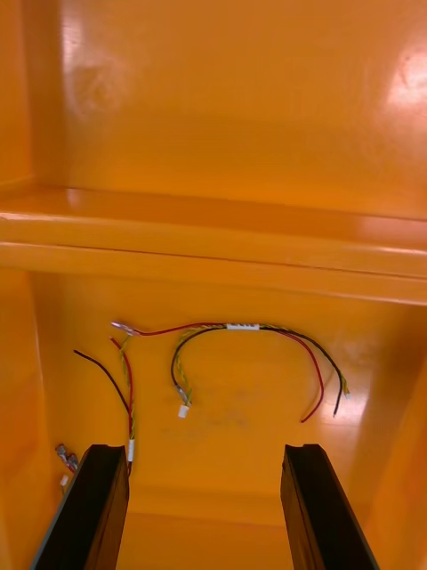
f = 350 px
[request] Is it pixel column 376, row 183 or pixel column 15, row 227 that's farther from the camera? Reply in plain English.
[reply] The farther one is pixel column 376, row 183.
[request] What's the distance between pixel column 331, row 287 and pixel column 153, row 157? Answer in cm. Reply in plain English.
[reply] About 13.4cm apart.
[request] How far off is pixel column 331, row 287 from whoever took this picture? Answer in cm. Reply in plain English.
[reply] It's roughly 18.0cm from the lens.
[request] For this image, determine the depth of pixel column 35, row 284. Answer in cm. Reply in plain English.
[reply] Around 25.5cm.
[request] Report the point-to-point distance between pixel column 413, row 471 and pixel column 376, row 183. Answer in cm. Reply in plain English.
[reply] Looks like 23.2cm.
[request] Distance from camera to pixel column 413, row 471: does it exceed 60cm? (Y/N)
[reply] N
